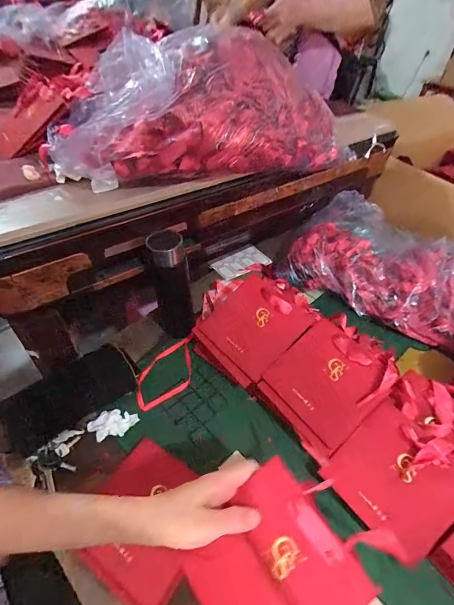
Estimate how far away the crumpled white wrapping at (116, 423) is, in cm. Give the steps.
Endpoints: (86, 430), (138, 417)
Physical span ≈ 8.2 cm
Span in the image = √((138 - 86)² + (430 - 417)²) = 54 px
Focal length ≈ 330 px
Distance from the camera = focal length × physical span / span in the image = 330 × 8.2 / 54 = 50.1 cm
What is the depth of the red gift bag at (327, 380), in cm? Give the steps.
Endpoints: (373, 338), (288, 424)
Physical span ≈ 18.5 cm
Span in the image = √((373 - 288)² + (424 - 338)²) = 121 px
Distance from the camera = focal length × physical span / span in the image = 330 × 18.5 / 121 = 50.5 cm
